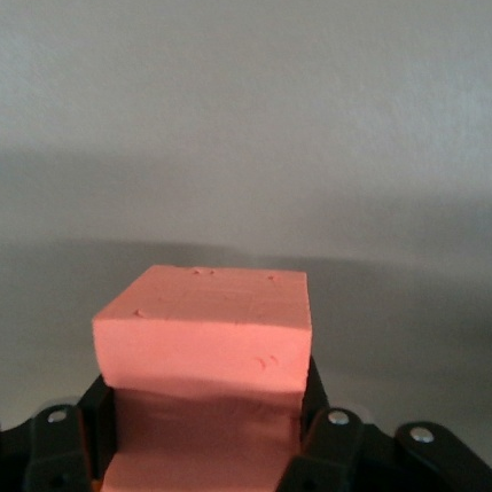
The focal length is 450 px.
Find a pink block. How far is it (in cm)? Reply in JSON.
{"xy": [203, 349], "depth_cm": 12.0}
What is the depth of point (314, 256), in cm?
25.7
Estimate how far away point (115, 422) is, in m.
0.135
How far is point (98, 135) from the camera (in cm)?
24.5
